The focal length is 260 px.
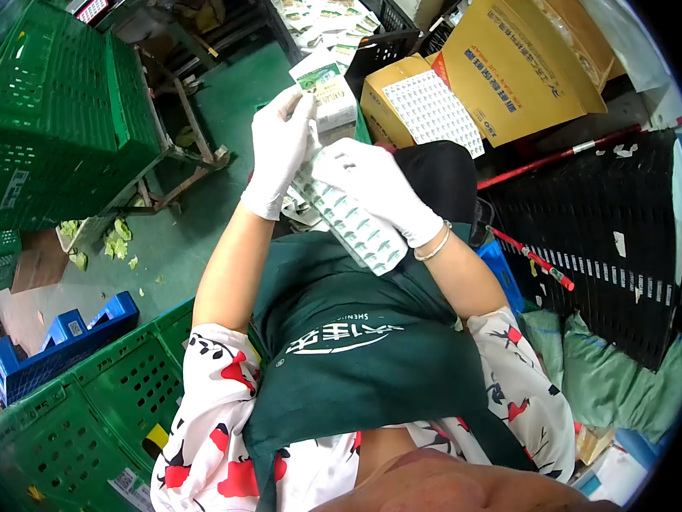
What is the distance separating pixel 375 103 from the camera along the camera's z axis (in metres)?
0.74

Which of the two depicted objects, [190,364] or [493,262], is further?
[493,262]

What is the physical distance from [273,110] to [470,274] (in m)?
0.31

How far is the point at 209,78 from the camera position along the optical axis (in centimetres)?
96.9

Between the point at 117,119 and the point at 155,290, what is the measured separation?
1.05 meters

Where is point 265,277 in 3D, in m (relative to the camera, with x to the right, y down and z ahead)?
(-0.163, 0.047, 0.553)

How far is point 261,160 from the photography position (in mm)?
265

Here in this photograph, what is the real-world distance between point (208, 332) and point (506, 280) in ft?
3.86

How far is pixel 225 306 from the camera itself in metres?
0.30

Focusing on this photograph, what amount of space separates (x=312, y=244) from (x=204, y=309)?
0.975 ft

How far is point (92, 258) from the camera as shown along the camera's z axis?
3.538 feet

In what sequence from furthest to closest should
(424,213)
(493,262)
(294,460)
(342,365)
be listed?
(493,262), (424,213), (342,365), (294,460)

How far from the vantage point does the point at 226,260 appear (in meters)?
0.29

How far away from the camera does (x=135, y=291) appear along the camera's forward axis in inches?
45.11

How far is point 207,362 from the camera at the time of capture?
0.25 m

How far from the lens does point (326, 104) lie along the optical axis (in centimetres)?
27.8

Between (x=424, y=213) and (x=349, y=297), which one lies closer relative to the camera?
(x=424, y=213)

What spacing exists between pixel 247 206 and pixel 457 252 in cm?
25.3

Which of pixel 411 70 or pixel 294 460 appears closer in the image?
pixel 294 460

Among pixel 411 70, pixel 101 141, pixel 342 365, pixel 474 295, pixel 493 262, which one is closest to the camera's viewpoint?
pixel 342 365

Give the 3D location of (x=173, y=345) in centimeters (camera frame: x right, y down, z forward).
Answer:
(-30.9, 17.1, 39.8)

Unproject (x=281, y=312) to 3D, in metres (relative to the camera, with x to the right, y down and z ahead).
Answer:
(-0.121, 0.118, 0.526)

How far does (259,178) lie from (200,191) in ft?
3.44
